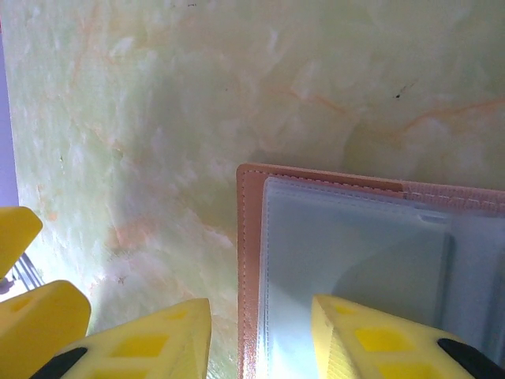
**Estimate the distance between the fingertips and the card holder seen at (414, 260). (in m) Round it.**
0.05m.

